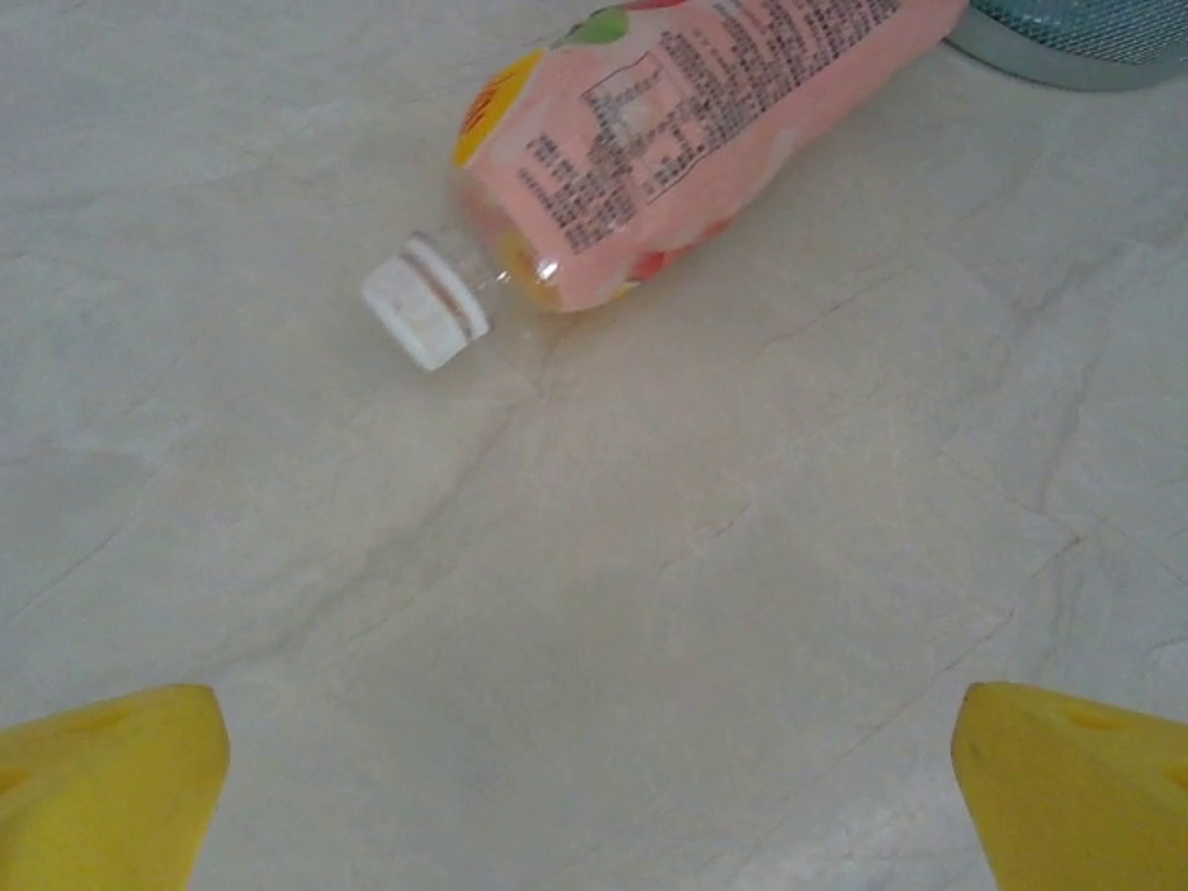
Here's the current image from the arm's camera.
1. In the camera image, which way should you not move to go from the cap at column 422, row 301 toward the pink bottle at column 613, row 149, right or left?
(1) left
(2) right
1
2. If you stuck a marker halfway between the pink bottle at column 613, row 149 and the cap at column 422, row 301, which side of the marker would the cap at column 422, row 301 be on, left or right?
(1) left
(2) right
1
